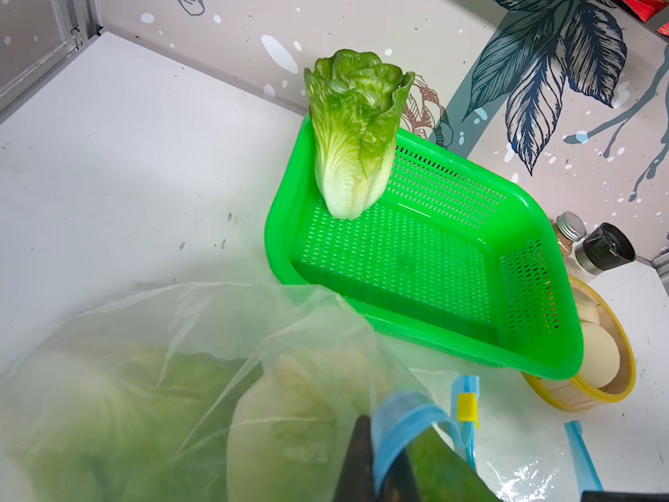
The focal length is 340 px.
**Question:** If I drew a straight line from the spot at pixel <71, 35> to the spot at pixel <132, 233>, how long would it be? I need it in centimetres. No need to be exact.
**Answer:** 35 cm.

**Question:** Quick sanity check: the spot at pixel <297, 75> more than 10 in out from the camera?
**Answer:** Yes.

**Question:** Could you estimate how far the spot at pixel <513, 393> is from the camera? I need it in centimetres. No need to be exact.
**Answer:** 43 cm.

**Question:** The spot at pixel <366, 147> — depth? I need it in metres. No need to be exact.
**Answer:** 0.36 m.

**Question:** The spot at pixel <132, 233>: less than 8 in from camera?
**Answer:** No.

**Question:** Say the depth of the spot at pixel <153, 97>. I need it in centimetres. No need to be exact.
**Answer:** 47 cm.

